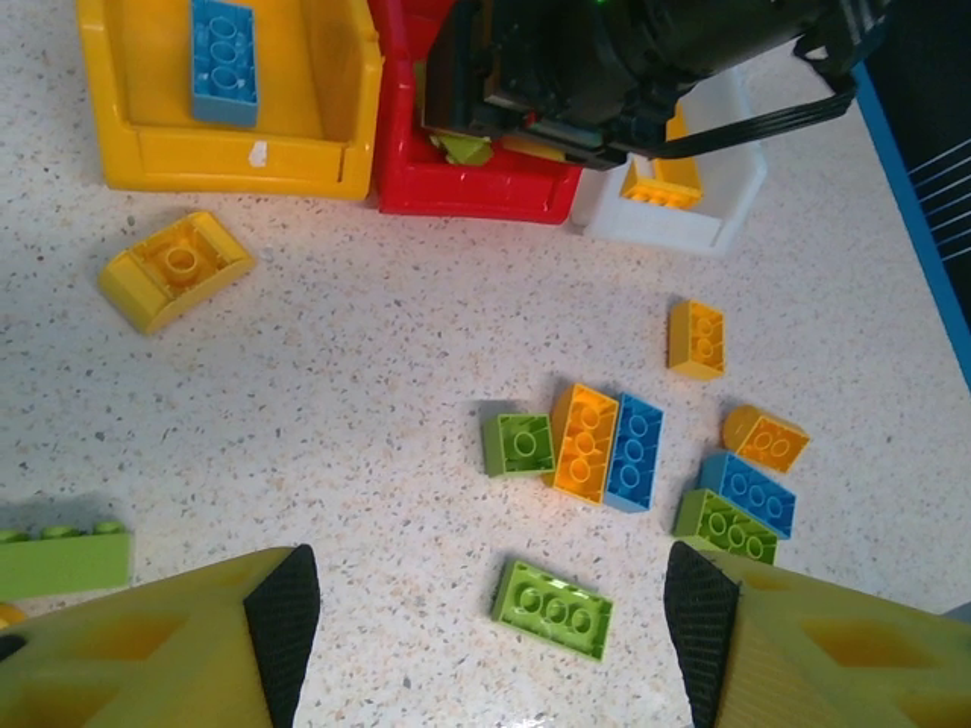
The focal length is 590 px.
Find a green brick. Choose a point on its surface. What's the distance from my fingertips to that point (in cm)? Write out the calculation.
Where the fingertips would meet: pixel (493, 580), depth ~ 9.3 cm
Green brick: pixel (61, 558), depth ~ 20.7 cm
Forward = object depth - fingertip depth = 20.7 - 9.3 = 11.4 cm
Right of the fingertips ~ -15.2 cm
Down from the fingertips ~ 3.5 cm
Straight-line distance = sqrt(forward**2 + right**2 + down**2) = sqrt(11.4**2 + (-15.2)**2 + 3.5**2) = 19.3 cm
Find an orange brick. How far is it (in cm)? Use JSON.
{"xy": [663, 182], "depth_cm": 40.9}
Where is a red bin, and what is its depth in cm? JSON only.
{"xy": [478, 188], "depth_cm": 33.0}
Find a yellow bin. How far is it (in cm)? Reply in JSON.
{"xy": [228, 152], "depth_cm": 27.3}
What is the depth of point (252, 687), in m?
0.070
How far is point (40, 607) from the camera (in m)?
0.225
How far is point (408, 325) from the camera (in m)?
0.331
